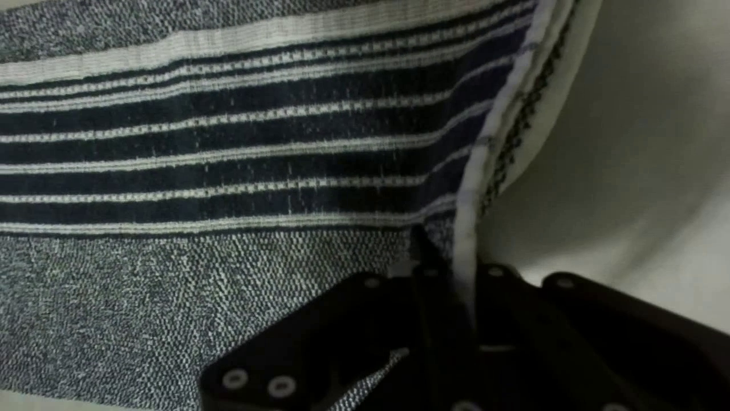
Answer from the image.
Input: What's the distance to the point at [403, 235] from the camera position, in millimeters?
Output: Around 206 millimeters.
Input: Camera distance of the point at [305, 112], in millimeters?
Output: Around 211 millimeters.
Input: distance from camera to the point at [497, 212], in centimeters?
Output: Around 20.9 centimeters.
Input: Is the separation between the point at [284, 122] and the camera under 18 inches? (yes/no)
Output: Yes.
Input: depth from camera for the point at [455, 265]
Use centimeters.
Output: Around 13.2 centimeters.
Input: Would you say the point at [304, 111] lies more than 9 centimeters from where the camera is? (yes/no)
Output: Yes.
